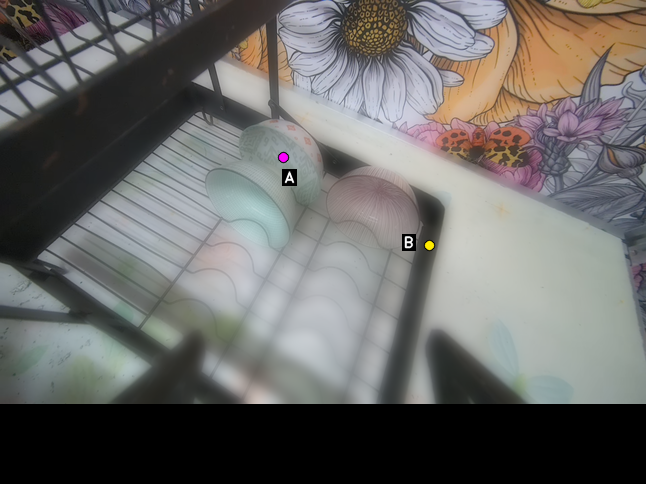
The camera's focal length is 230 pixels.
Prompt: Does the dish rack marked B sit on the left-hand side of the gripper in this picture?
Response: Nope.

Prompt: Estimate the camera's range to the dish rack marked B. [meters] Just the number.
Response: 0.275

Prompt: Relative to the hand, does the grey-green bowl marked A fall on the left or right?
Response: left

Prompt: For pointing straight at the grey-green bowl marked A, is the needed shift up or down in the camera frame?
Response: up

